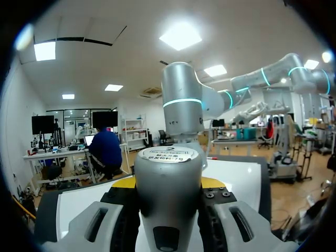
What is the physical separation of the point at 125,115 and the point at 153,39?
12.954 feet

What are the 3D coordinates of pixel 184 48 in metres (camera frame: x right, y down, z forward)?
(0.293, -1.752, 1.892)

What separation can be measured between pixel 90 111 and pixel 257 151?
7.497 m

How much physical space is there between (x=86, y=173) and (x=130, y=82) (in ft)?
10.088

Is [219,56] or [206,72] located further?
[206,72]

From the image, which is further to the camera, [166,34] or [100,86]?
[100,86]

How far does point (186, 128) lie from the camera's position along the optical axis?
0.244 metres

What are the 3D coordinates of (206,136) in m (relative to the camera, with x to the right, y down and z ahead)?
(1.234, 0.230, 3.644)

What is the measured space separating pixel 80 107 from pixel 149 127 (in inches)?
158.33

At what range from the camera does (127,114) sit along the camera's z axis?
4978 mm

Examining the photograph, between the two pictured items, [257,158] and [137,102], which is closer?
[257,158]

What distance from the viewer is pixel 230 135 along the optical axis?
5.347 ft

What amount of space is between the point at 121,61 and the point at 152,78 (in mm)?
1331

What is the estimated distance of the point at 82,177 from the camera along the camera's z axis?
158.1 centimetres

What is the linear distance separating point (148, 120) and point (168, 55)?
3872mm

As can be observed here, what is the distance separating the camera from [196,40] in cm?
152.4

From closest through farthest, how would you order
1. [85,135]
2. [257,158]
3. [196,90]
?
[196,90], [257,158], [85,135]

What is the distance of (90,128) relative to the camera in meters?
2.438

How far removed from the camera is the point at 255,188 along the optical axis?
0.287m

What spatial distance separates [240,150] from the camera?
3174 millimetres

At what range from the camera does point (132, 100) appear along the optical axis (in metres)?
5.156

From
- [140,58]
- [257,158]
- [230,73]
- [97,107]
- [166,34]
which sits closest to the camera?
[257,158]

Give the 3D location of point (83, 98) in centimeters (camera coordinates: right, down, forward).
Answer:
(-396.5, -141.6, 377.2)
